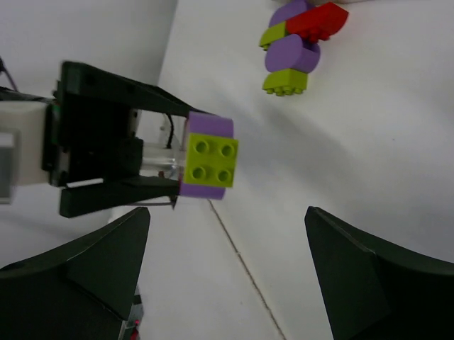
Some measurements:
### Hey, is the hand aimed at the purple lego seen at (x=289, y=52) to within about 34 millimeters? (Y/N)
N.

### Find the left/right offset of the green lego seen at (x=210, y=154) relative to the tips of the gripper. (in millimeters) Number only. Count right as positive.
-11

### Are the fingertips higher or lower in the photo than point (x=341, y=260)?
Higher.

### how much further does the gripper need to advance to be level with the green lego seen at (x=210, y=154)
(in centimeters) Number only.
4.3

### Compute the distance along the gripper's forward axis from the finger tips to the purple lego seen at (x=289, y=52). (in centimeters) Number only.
23.1

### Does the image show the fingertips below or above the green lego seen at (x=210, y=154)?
Below.

